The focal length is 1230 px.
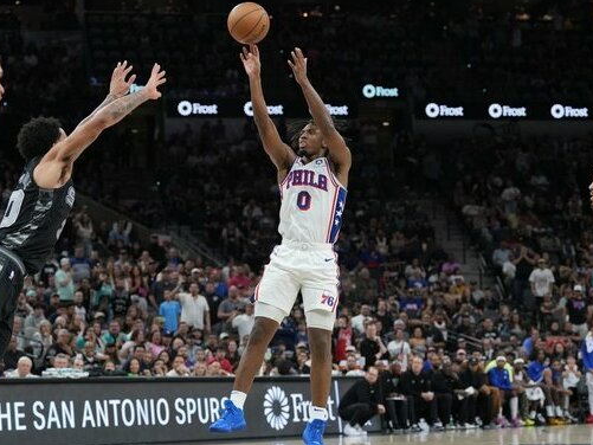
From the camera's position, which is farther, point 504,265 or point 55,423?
point 504,265

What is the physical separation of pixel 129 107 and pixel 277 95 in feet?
76.8

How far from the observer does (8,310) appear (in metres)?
6.88

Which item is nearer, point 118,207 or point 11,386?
point 11,386

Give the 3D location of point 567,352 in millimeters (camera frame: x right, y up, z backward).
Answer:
(5277, -2523, -23873)

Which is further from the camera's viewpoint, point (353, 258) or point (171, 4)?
point (171, 4)

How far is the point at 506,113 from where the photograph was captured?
32.1 meters

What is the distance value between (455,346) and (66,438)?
408 inches

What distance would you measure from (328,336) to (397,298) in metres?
16.2

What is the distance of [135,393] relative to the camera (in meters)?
15.8

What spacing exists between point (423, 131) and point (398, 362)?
15879 mm

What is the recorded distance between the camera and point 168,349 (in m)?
18.7

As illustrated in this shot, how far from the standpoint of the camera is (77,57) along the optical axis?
30.9 meters

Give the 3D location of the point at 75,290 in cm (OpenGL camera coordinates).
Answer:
(-374, -115, -2076)

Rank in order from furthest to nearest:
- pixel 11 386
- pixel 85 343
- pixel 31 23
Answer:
pixel 31 23 → pixel 85 343 → pixel 11 386

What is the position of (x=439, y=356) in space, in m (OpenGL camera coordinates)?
(2.44, -2.29, -20.93)

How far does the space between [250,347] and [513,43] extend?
27.5 m

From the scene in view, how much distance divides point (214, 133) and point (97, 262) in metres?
9.60

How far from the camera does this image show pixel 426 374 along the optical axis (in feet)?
66.7

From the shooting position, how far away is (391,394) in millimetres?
19511

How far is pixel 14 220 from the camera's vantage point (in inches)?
280

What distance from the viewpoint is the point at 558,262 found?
28620 mm

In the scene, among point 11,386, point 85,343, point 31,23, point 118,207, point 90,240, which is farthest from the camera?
point 31,23
